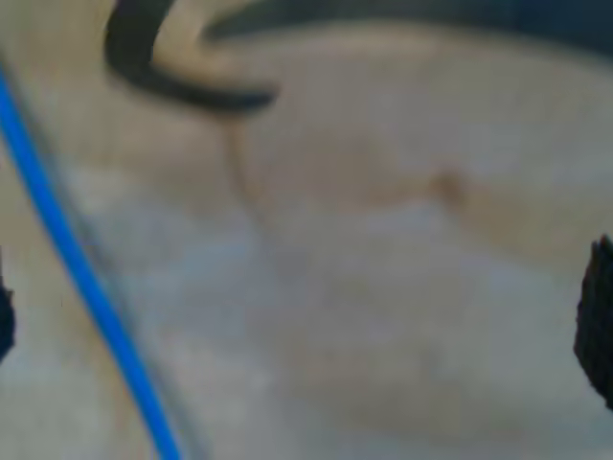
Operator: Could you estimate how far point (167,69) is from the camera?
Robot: 20 centimeters
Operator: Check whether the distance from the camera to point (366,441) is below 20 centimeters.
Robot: No
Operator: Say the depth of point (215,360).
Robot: 23 centimeters
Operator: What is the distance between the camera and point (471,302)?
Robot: 22 centimeters
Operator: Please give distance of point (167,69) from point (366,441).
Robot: 16 centimeters
